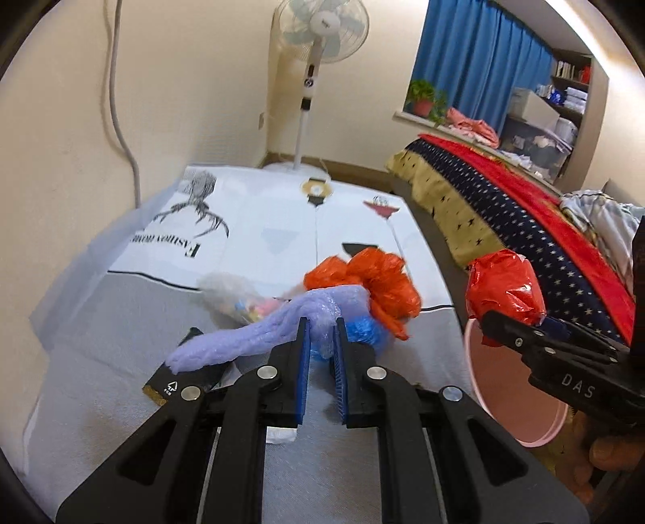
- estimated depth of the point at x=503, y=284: 148 mm
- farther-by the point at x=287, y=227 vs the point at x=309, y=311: 258 mm
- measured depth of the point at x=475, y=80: 1465 mm
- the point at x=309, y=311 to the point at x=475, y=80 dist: 2569 mm
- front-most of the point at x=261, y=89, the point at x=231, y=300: the point at x=231, y=300
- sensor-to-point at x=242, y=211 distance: 396 mm
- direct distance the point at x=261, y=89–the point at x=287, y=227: 944 mm
